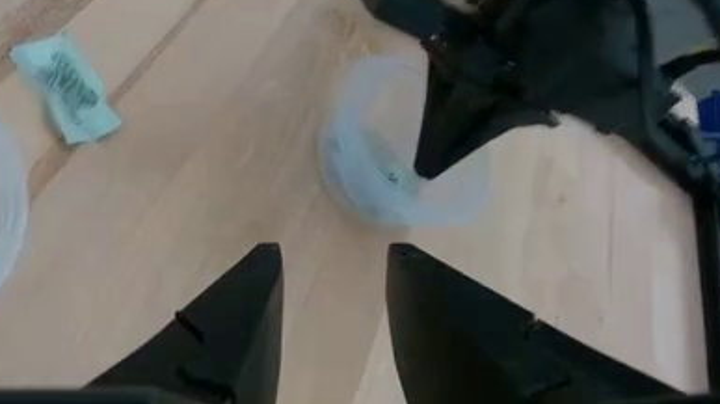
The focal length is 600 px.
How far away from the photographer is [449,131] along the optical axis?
34.4 centimetres

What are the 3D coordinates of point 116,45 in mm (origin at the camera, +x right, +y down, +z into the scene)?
(-134, -86, 311)

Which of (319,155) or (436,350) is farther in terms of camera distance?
(319,155)

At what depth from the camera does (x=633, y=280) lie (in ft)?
1.742

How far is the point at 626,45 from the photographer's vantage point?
26.5cm

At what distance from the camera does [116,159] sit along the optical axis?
28.6cm

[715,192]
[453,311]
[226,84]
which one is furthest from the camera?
[715,192]

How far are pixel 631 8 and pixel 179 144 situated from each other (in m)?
0.221

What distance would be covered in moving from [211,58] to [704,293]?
489mm

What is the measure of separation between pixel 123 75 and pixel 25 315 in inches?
5.38

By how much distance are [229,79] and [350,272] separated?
13.5 cm

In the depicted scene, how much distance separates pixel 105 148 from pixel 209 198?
6.0cm

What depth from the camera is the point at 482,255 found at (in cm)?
42.7

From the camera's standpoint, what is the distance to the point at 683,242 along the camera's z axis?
2.010ft

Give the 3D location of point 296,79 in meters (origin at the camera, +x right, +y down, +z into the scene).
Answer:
(-0.042, -0.080, 0.386)

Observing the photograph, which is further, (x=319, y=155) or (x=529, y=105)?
(x=319, y=155)

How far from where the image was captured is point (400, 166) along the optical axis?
397mm

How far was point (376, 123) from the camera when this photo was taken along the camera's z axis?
39.2 cm

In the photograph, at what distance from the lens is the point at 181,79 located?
1.081ft

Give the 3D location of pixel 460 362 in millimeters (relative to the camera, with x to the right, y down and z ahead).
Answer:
(12, 19, 77)

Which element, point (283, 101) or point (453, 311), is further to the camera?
point (283, 101)

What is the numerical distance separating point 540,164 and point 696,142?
0.254 meters

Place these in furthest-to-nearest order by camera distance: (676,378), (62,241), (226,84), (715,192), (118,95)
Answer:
(715,192) → (676,378) → (226,84) → (118,95) → (62,241)
